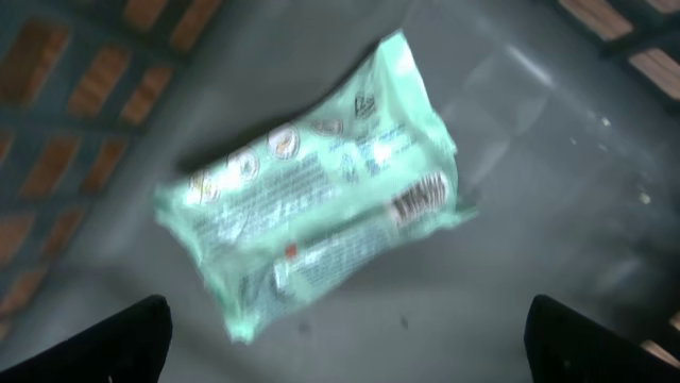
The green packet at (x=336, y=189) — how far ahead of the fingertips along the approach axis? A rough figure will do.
approx. 6 centimeters

